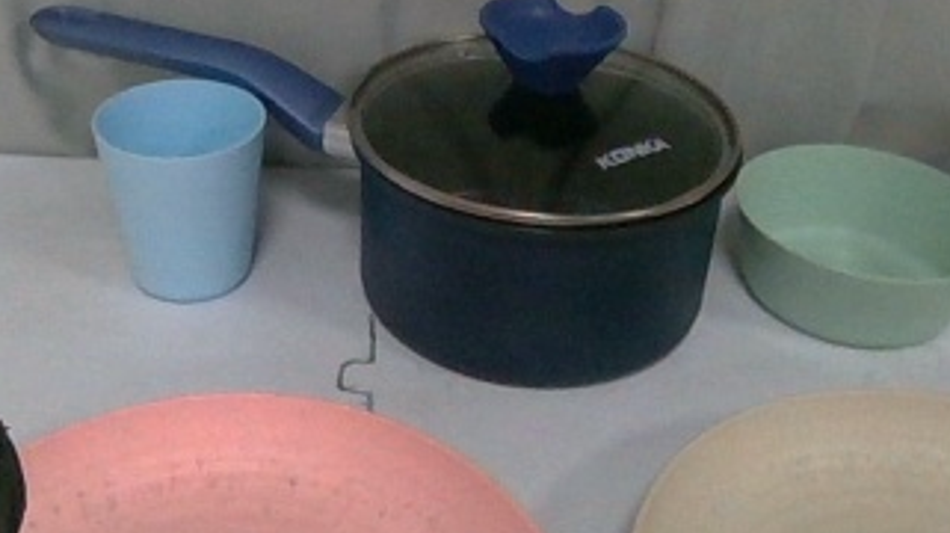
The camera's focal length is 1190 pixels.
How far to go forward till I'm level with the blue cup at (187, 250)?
roughly 370mm
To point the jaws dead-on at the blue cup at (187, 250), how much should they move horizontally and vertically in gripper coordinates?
90mm to the left, 222mm down
